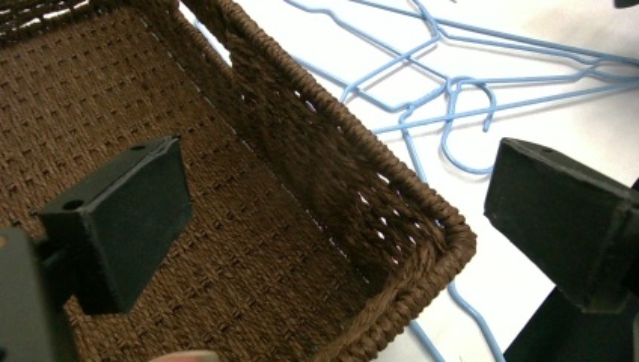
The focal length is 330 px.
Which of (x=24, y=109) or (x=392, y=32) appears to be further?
(x=392, y=32)

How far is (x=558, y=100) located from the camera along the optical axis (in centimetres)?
30.6

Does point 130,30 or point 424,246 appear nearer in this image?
point 424,246

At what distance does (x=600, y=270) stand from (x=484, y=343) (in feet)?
0.537

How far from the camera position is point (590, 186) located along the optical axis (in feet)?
0.203

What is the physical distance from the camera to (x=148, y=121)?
0.832 feet

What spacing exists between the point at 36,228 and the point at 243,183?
0.432 ft

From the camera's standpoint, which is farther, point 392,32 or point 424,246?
point 392,32

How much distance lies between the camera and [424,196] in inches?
4.24

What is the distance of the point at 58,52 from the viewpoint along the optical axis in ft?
0.924

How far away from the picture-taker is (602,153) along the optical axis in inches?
10.89

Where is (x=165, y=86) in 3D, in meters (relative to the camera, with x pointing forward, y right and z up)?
(0.272, -0.128, 0.078)

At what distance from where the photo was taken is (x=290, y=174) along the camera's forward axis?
8.15 inches

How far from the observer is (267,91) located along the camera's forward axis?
0.162 metres

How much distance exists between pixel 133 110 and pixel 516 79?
13.55 inches

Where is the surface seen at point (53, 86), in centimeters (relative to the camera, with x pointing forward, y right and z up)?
(26.3, -21.5, 7.6)

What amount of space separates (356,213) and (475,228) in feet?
0.417
